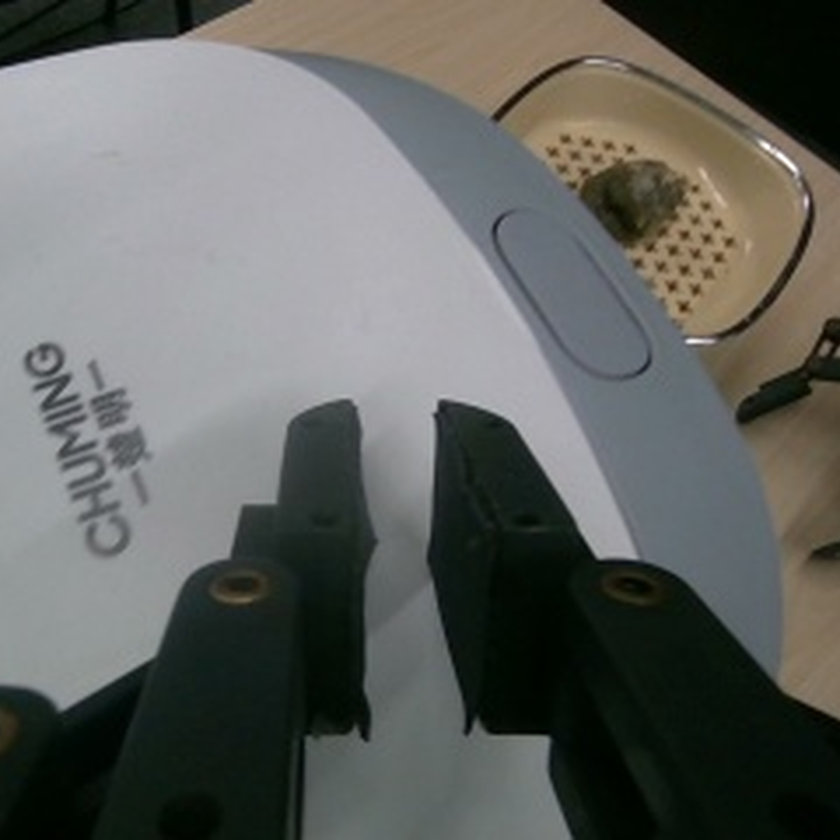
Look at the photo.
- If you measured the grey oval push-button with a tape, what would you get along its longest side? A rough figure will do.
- Around 0.04 meters
